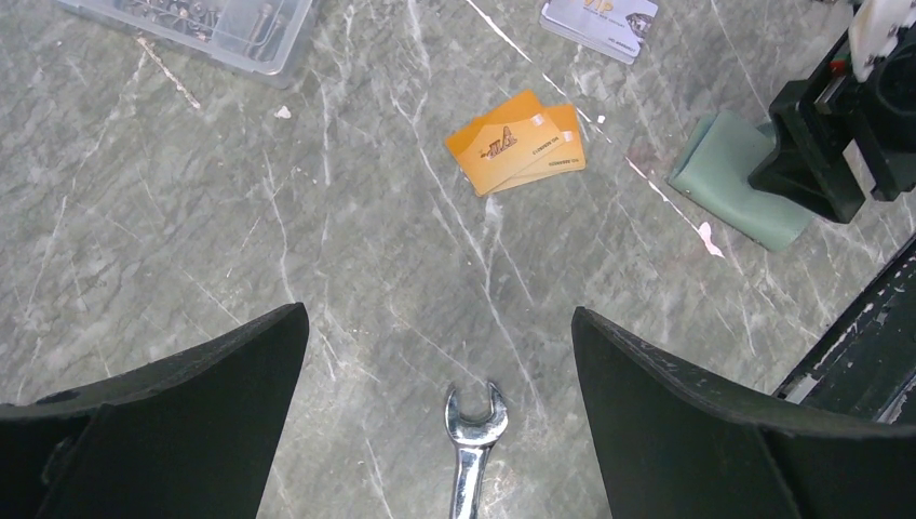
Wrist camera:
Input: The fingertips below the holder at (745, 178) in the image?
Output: Yep.
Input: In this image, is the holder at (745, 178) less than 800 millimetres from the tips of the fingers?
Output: Yep.
